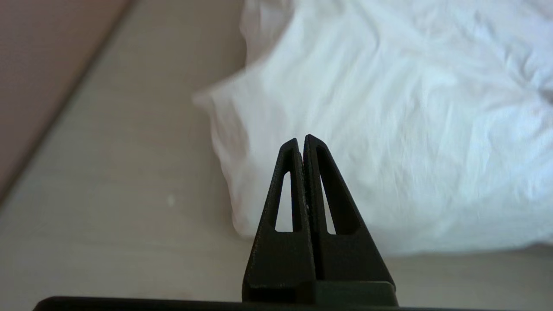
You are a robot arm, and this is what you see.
Q1. Could you tell me how far apart the point at (147,96) and the point at (51,48) really are?
A1. 12.6 inches.

Q2. Compute the depth of the point at (71,235) in camera coordinates.
A2. 31.9 inches.

Q3. What is the direct line distance between the point at (71,235) and the point at (305,128)?
A3. 30.1 inches.

Q4. Please report the distance between the lens and the point at (51,48).
A4. 35.4 inches.

Q5. Depth reading at the point at (468,275)?
A5. 43.6 inches.

Q6. How far is the point at (80,73) from me, looking through this camera?
A6. 42.8 inches.

Q7. I'd like the distance from the camera to the point at (483,135).
A7. 22.5 inches.

